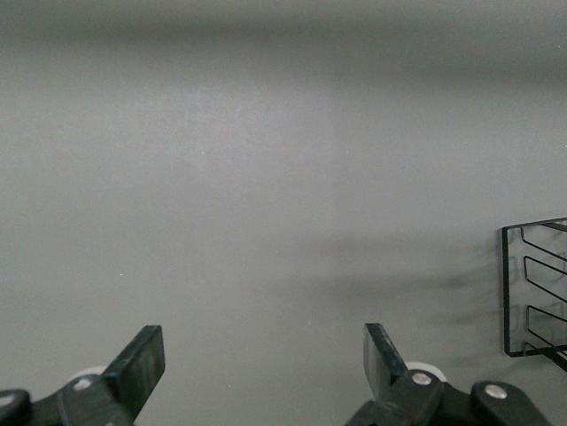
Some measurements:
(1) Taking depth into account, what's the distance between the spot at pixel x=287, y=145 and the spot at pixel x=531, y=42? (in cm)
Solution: 40.4 centimeters.
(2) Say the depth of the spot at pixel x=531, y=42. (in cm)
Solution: 52.2 centimeters.
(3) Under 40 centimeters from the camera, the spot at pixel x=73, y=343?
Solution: No.
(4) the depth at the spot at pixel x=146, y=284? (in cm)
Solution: 57.9 centimeters.
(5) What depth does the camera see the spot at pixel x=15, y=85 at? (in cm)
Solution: 53.4 centimeters.
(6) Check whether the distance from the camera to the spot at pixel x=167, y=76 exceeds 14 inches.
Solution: Yes.
